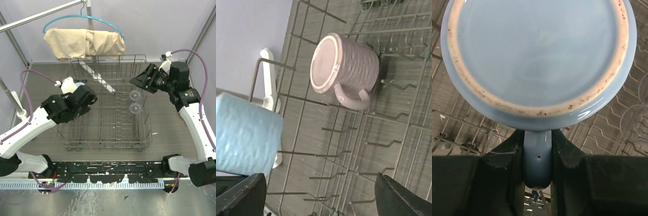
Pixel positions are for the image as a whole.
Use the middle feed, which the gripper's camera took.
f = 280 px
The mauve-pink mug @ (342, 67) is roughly 12.2 centimetres across.
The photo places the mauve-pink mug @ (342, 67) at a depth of 44.0 centimetres.
